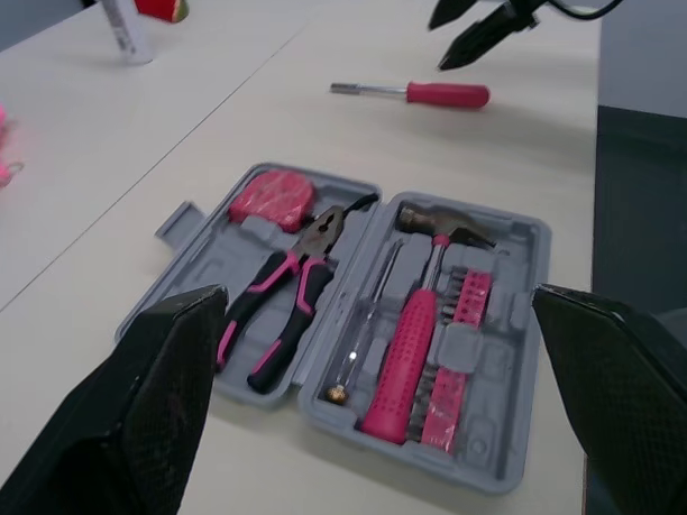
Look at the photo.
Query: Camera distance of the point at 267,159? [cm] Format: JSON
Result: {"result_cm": 41.5}
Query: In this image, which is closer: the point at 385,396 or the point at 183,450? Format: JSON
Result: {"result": "point at 183,450"}
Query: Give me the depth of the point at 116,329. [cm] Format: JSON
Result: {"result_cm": 29.5}
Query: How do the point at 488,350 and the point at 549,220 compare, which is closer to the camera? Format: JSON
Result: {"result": "point at 488,350"}
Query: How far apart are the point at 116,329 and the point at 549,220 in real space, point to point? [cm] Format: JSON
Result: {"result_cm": 32.8}
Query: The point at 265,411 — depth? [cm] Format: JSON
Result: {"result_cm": 25.4}
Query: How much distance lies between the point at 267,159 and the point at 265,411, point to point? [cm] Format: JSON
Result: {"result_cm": 24.3}
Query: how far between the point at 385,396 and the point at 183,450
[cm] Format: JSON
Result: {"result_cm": 18.2}
